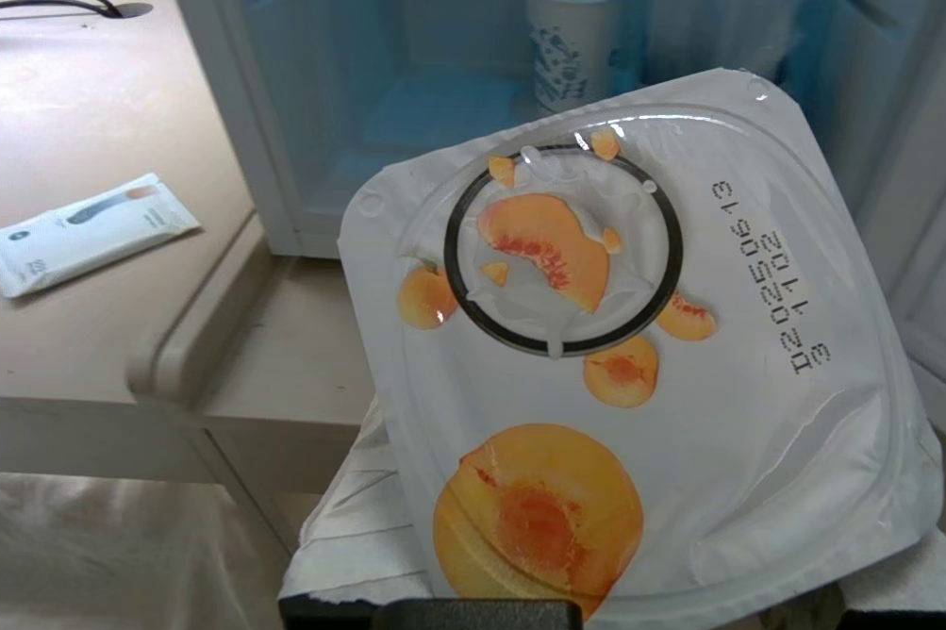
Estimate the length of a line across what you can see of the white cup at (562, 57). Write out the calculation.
Real size ≈ 5.1 cm
Endpoints: (534, 57), (610, 57)
Size in the image = 610 - 534 = 76 px
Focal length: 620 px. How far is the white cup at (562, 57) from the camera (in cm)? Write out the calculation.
Distance from the camera = focal length · real size / size in the image = 620 · 5.1 / 76 = 41.6 cm
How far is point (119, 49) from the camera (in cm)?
68.8
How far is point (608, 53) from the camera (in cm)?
41.1
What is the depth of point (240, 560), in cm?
67.4
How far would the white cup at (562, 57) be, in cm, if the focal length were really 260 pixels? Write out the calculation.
Distance from the camera = focal length · real size / size in the image = 260 · 5.1 / 76 = 17.4 cm
